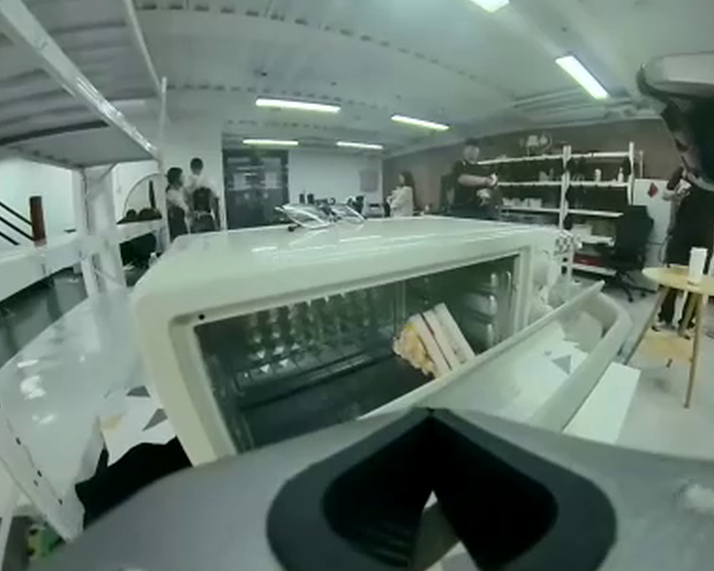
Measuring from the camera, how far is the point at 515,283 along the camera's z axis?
1.009 feet

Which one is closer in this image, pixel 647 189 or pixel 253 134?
pixel 647 189

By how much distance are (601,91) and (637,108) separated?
1.13 meters

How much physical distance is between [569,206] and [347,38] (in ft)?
12.49

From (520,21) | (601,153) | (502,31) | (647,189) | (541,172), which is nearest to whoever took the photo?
(520,21)

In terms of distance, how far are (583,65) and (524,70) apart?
1168 millimetres

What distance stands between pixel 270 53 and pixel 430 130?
3.25 metres

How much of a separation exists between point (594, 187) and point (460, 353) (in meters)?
4.45

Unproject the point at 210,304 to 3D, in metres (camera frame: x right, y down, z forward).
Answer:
(-0.077, 0.010, 0.146)

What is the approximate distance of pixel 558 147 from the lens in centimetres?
340.1

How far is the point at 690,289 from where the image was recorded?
0.79 meters

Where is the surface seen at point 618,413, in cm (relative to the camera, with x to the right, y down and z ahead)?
(39.7, 21.7, 30.6)

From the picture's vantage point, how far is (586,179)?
303.9 cm

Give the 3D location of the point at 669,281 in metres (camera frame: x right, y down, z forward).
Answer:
(1.552, 0.008, 0.887)

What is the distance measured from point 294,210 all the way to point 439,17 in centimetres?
308.8

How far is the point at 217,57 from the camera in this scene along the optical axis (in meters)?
2.83

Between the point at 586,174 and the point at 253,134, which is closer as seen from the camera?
the point at 586,174

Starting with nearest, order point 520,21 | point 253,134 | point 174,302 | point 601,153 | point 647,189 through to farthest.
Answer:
point 174,302
point 520,21
point 647,189
point 601,153
point 253,134

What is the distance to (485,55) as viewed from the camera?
8.266 feet

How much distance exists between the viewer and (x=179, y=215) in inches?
121.59

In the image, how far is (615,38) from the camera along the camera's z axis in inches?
56.09

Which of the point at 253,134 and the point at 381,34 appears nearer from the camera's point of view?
the point at 381,34

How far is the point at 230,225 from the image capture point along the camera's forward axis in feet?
17.61
